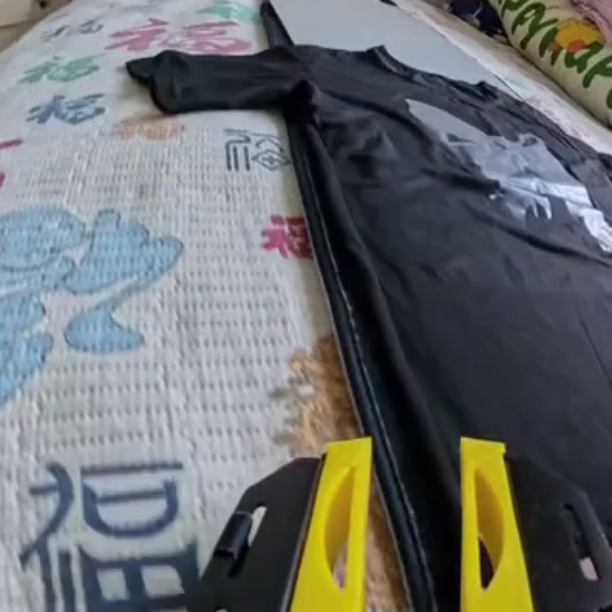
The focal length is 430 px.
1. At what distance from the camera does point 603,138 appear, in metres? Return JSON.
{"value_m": 1.096}
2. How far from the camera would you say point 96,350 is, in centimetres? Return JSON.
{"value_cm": 25.9}
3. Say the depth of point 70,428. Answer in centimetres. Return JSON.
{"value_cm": 22.1}
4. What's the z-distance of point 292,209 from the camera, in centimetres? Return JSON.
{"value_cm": 39.6}
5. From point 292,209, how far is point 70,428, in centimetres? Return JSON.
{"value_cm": 25.6}
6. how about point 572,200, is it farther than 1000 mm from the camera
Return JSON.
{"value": false}
